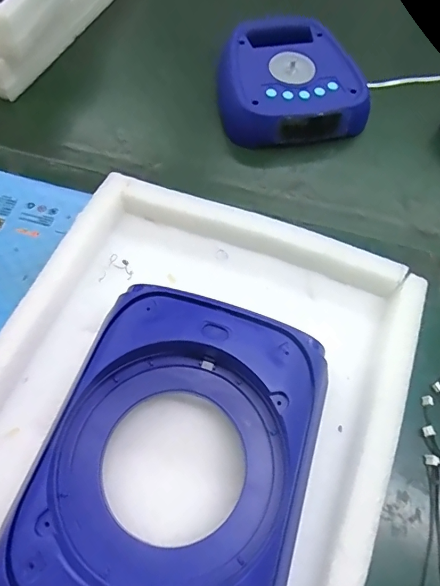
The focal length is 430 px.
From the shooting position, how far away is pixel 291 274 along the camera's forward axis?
37.5cm

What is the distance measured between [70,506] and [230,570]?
10.4 centimetres

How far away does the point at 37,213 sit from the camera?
1.368 ft

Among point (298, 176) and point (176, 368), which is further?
point (298, 176)

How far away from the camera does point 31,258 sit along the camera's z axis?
0.398m

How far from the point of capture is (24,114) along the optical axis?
51.3 centimetres

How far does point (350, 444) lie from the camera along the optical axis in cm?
31.2

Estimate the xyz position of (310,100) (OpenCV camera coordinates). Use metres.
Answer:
(0.100, -0.213, 0.472)

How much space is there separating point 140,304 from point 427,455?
0.246m

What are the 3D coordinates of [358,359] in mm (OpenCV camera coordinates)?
(112, 54, 345)

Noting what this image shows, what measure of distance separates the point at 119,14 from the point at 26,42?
8.32 inches

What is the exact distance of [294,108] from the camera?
1.536 feet

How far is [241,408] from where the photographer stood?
0.296 m

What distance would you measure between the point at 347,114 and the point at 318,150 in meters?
0.048

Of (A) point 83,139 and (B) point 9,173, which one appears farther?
(A) point 83,139

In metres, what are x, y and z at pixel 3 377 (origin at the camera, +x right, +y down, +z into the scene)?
(-0.156, 0.061, 0.307)

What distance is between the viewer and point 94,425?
284 millimetres

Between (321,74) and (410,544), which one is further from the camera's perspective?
(321,74)

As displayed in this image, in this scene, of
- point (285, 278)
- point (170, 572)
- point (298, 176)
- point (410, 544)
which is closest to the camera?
point (170, 572)

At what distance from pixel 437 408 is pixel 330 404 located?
9.4 centimetres

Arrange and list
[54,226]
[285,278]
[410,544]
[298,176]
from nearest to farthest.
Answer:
[410,544]
[285,278]
[54,226]
[298,176]

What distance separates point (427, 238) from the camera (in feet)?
1.410

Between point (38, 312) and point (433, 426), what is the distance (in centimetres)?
32.4
